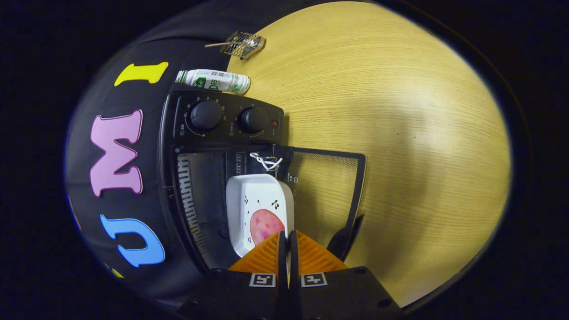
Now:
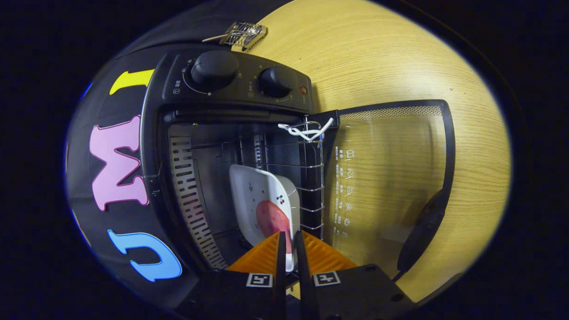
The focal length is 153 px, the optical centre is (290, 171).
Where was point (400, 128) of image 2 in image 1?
[340, 164]
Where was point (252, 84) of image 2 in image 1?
[233, 125]
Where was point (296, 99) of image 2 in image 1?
[266, 133]
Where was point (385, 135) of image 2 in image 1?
[328, 167]
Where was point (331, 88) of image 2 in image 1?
[299, 120]
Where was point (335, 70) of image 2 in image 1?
[306, 104]
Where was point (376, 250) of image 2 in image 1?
hidden
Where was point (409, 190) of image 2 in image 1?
[340, 209]
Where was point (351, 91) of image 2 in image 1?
[313, 126]
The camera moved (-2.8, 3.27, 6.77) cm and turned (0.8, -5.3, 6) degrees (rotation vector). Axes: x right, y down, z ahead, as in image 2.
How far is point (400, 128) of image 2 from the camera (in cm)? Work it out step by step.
Match in image 1: (340, 164)
Lens distortion: too large to triangulate
Depth by eye ≈ 11.7 cm
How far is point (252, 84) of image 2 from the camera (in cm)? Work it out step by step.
Match in image 1: (233, 125)
Lens distortion: too large to triangulate
Depth by eye ≈ 10.1 cm
